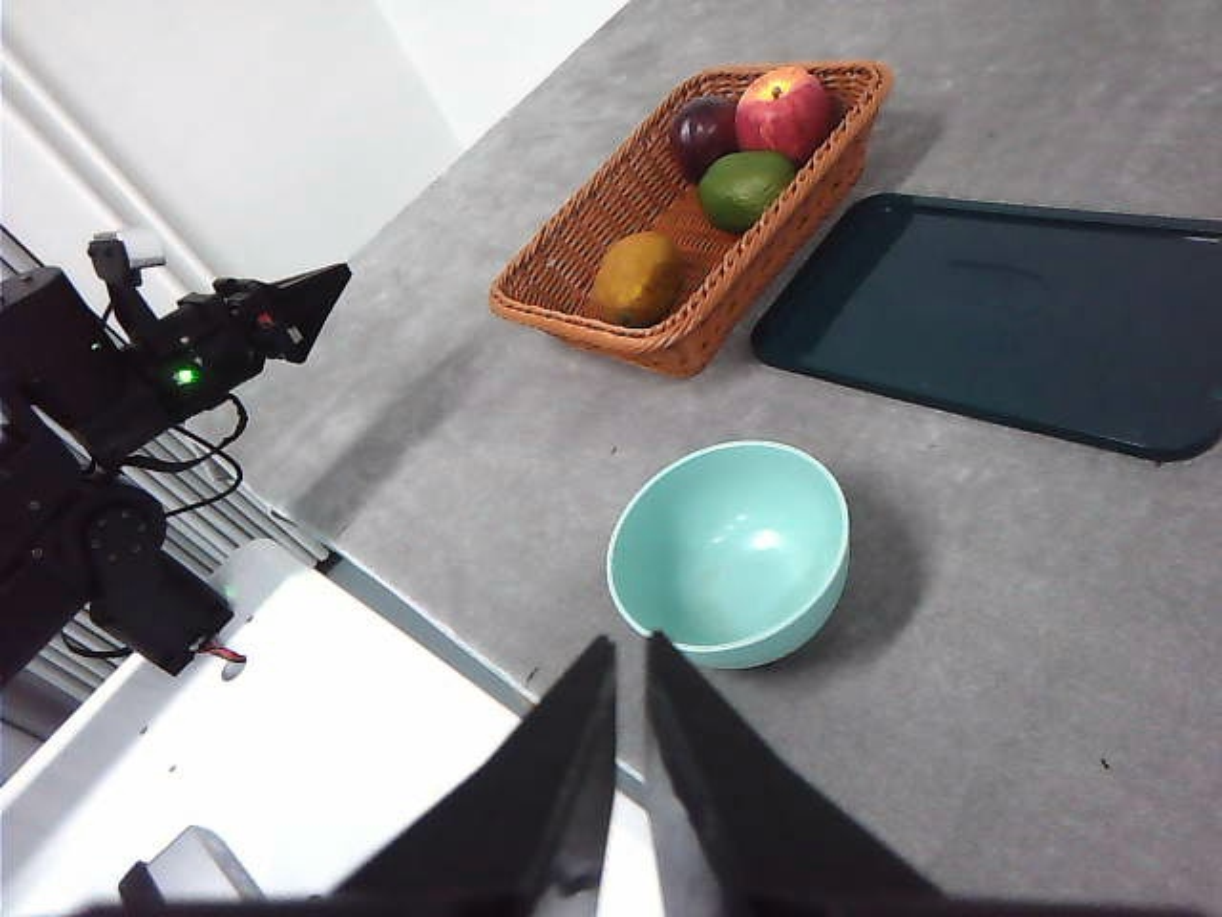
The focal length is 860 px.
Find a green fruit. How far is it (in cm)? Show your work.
Pixel: (739, 182)
Endpoints: (711, 219), (769, 151)
Apparent size = √((769 - 711)² + (219 - 151)²) = 89 px
Actual size ≈ 6.0 cm
Distance from the camera = focal length · actual size / apparent size = 860 · 6.0 / 89 = 58.0 cm
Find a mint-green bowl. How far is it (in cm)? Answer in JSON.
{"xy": [728, 553], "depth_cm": 46.7}
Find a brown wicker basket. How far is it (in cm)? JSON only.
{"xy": [638, 191], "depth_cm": 68.9}
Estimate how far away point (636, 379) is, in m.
0.597
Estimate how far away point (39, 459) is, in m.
0.471
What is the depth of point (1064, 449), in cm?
42.9
